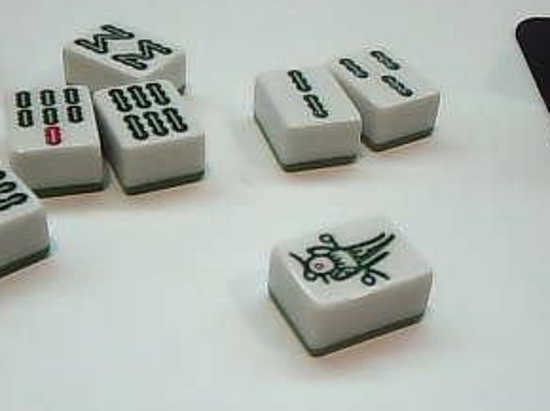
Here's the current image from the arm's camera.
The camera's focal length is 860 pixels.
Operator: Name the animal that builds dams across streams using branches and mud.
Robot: The beaver
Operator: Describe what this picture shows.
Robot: Several white mahjong tiles with green bases lie face up on a white surface, with part of a dark object at the right edge.
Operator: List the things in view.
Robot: Mahjong tiles, a white surface and part of a dark object at the right edge.
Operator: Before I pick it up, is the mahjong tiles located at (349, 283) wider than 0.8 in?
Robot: yes
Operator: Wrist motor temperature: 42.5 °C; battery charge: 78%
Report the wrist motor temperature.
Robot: 42.5 °C
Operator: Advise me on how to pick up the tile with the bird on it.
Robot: Grip it gently by two opposite sides and lift it straight up.
